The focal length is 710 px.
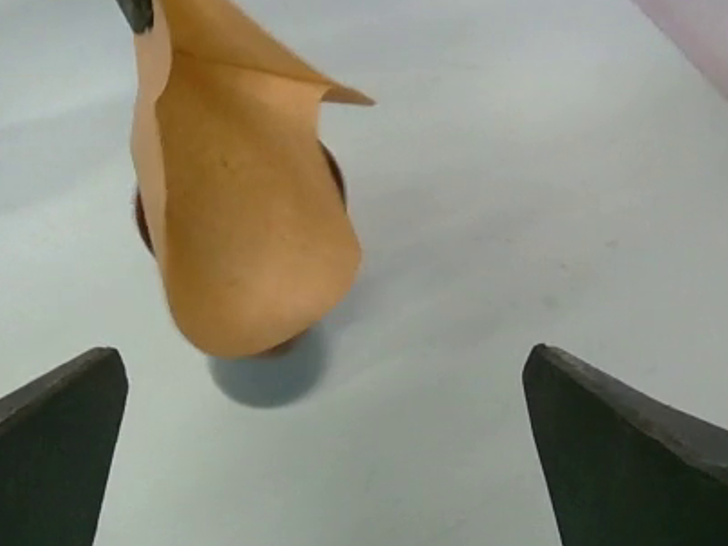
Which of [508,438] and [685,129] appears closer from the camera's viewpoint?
[508,438]

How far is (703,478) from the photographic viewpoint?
8.2 cm

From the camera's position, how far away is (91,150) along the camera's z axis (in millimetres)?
618

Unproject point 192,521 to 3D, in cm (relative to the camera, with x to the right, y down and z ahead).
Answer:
(-11.6, 16.8, 47.0)

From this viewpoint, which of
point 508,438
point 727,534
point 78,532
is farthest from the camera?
point 508,438

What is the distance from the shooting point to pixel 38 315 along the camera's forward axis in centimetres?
53.9

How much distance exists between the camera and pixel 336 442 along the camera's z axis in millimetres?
502

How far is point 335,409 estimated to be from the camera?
20.23 inches

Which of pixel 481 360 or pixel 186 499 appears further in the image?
pixel 481 360

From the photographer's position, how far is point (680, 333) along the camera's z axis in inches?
21.84

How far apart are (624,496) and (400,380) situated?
1.396 feet

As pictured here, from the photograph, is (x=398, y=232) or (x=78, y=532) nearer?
(x=78, y=532)

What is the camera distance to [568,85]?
68.0 centimetres

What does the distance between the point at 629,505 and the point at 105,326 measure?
496 mm

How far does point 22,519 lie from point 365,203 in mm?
516

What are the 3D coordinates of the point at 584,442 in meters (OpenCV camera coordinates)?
(0.037, 0.028, 0.119)

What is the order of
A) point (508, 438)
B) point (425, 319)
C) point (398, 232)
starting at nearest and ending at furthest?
point (508, 438), point (425, 319), point (398, 232)

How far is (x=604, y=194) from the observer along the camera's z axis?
0.618m

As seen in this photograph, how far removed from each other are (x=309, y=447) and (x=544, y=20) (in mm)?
492

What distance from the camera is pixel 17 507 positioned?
0.097 metres

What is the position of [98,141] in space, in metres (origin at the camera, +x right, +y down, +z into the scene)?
(-0.238, -0.117, 0.623)

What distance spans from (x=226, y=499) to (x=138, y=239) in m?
0.227

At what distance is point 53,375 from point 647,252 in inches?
21.65
